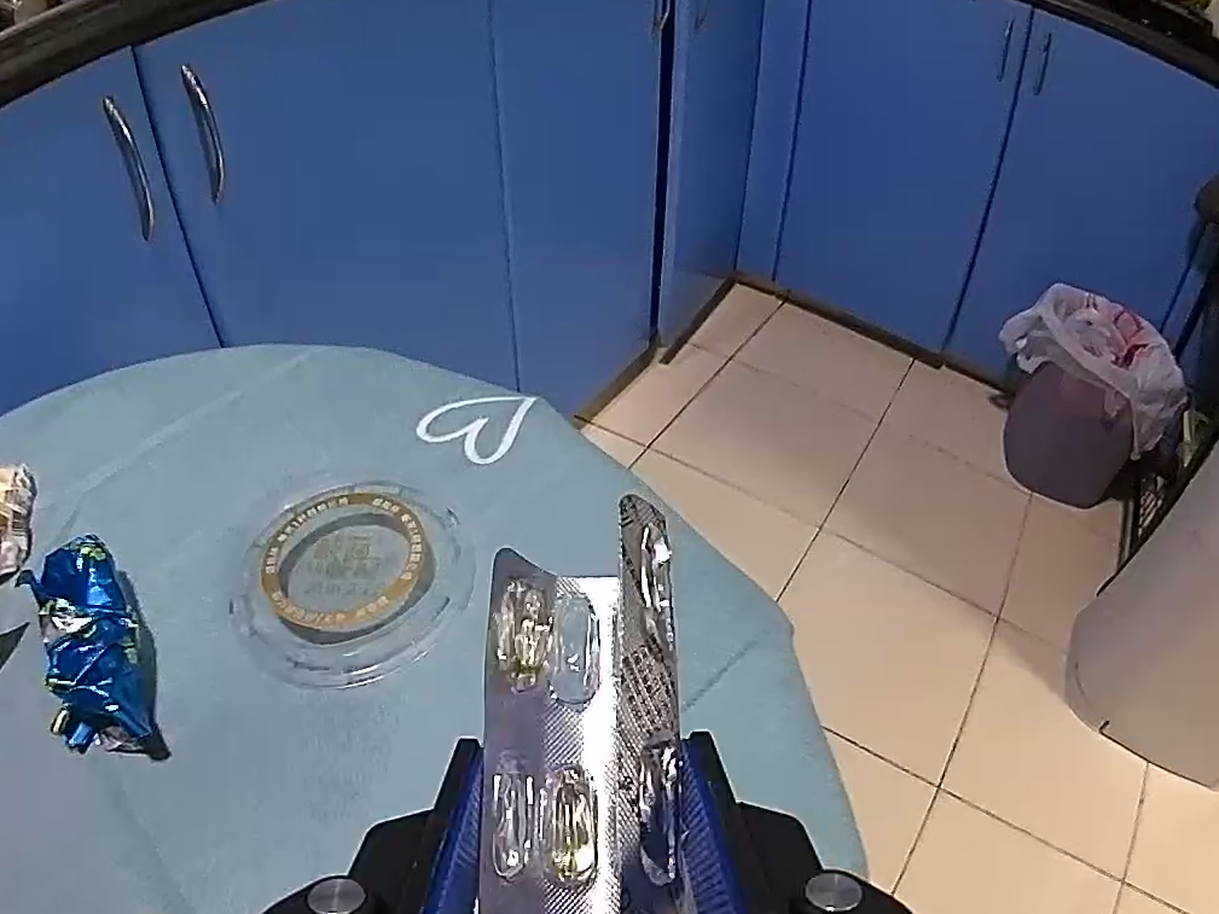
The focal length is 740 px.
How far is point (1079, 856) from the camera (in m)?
0.71
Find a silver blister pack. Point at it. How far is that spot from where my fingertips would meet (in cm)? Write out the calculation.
Where the fingertips would meet: pixel (589, 771), depth ~ 12.9 cm
Silver blister pack: pixel (580, 878), depth ~ 10.9 cm
Forward = object depth - fingertip depth = 10.9 - 12.9 = -2.0 cm
Right of the fingertips ~ -0.2 cm
Down from the fingertips ~ 1.2 cm
Straight-line distance = sqrt(forward**2 + right**2 + down**2) = sqrt((-2.0)**2 + (-0.2)**2 + 1.2**2) = 2.3 cm
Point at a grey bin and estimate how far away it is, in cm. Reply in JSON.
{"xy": [1063, 448], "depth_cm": 102.0}
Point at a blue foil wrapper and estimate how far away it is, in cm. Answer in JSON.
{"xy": [90, 627], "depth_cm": 20.0}
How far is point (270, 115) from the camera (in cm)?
46.1
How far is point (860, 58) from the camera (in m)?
0.97
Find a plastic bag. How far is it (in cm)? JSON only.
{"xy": [1083, 333], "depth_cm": 92.0}
